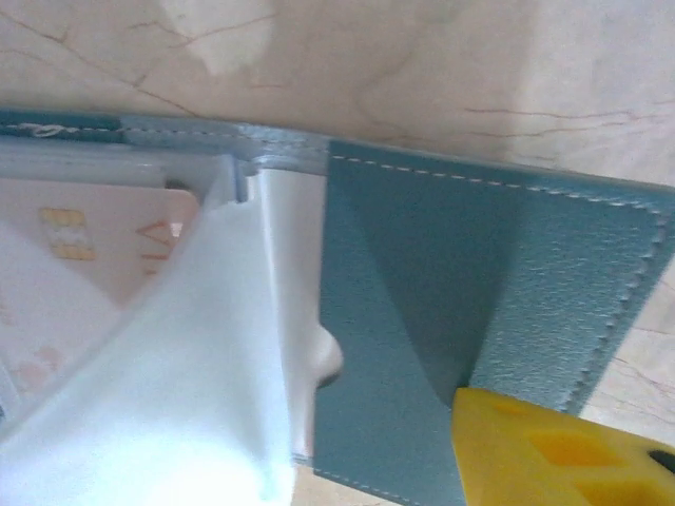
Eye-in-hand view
Input: Not the pixel distance, the real one: how far is the pale pink credit card at (63, 285) from the point at (341, 273)?
Output: 0.064m
Input: So how far away from us is the pale pink credit card at (63, 285) in this picture?
Output: 0.095m
Input: What's the depth to the point at (551, 103)?
Output: 0.076m
Input: Out of the point at (618, 425) and the point at (515, 160), which one is the farther away?
Output: the point at (618, 425)
Input: depth of the point at (571, 88)
Output: 0.075m
